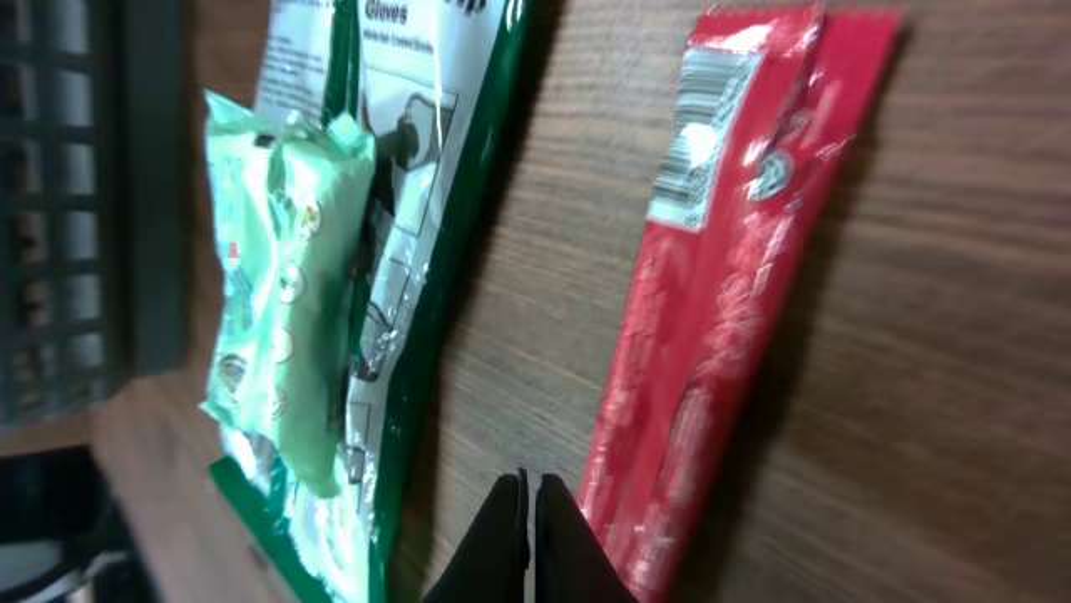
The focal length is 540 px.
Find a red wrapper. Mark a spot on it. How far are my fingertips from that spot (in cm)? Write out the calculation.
Where the fingertips would meet: at (529, 500), depth ≈ 9.5 cm
Red wrapper: at (782, 64), depth ≈ 9.0 cm
Ahead = object depth − fingertip depth = 9.0 − 9.5 = -0.5 cm
Right of the fingertips ≈ 4.2 cm
Down from the fingertips ≈ -7.4 cm
Total distance = √(ahead² + right² + down²) = √((-0.5)² + 4.2² + (-7.4)²) = 8.5 cm
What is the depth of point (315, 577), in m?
0.219
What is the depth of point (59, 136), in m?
0.279
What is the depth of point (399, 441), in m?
0.170
